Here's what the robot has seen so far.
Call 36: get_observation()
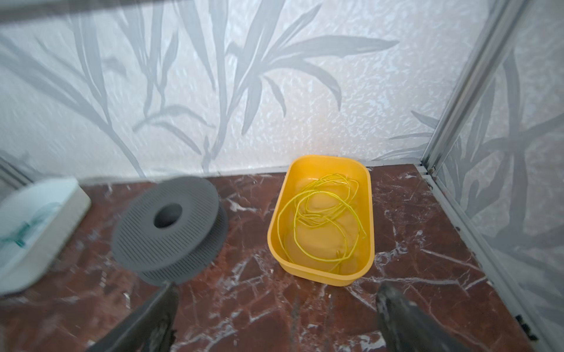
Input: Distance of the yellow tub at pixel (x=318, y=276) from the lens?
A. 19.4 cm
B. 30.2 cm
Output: B
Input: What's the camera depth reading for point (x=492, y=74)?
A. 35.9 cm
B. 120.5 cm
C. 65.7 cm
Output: A
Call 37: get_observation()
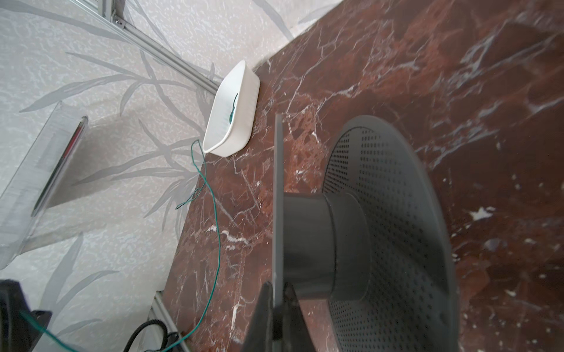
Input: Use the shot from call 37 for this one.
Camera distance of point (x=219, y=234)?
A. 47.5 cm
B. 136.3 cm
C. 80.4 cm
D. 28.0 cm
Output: A
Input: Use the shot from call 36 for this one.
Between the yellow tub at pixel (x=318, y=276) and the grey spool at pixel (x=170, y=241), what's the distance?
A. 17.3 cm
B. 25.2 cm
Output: B
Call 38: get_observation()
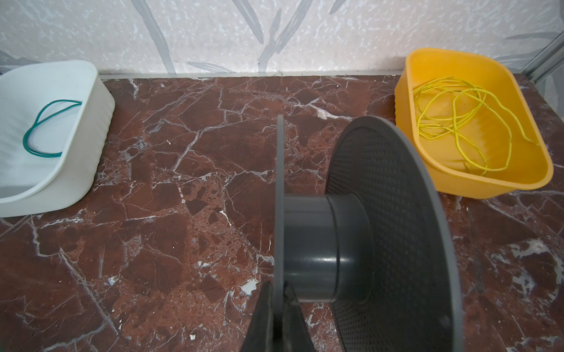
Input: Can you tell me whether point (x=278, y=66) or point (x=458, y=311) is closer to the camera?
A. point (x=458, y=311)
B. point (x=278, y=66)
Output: A
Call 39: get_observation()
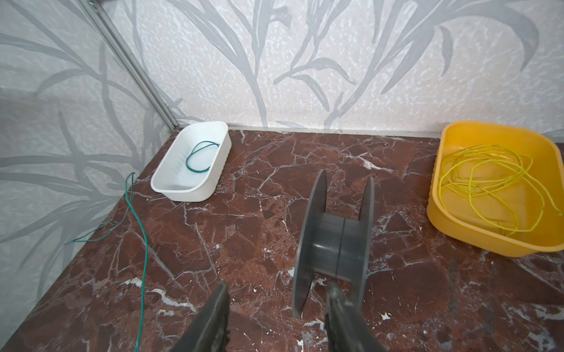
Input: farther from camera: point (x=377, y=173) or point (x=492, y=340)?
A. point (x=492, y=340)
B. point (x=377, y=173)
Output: B
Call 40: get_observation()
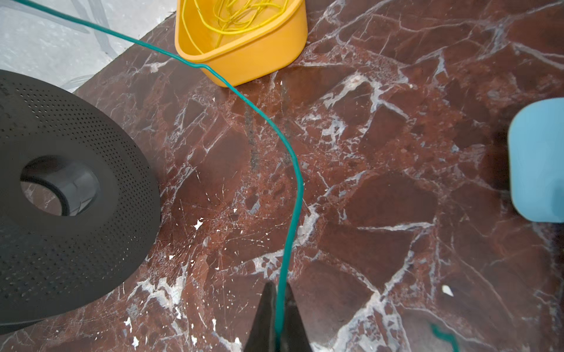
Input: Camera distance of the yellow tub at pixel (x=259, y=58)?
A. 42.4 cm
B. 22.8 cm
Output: B
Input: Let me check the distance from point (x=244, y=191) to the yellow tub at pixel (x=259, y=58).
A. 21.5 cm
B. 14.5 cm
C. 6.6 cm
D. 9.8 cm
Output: B
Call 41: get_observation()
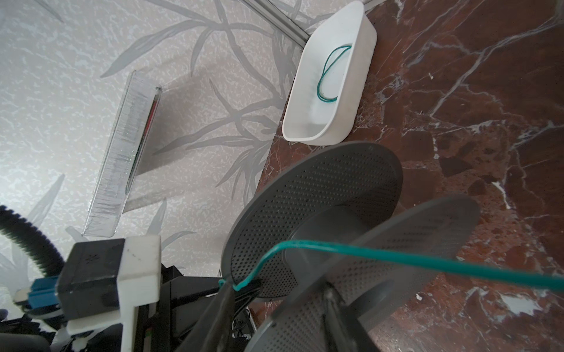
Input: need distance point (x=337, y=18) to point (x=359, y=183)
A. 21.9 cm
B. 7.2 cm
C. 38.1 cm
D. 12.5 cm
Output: C
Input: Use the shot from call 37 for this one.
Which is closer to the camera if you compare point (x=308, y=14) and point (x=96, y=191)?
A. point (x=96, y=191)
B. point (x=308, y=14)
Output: B
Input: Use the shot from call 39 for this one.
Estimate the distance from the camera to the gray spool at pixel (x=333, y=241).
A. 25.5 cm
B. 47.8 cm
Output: A
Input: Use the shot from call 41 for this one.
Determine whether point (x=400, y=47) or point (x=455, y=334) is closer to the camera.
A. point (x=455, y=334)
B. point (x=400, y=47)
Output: A
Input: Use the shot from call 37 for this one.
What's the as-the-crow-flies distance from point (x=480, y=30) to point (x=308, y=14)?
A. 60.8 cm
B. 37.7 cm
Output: B
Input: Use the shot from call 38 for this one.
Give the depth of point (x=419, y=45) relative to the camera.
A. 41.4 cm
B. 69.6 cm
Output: A
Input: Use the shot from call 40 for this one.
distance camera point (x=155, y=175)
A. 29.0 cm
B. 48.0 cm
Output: A
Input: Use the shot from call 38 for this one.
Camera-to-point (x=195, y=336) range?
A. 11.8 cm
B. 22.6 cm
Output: B
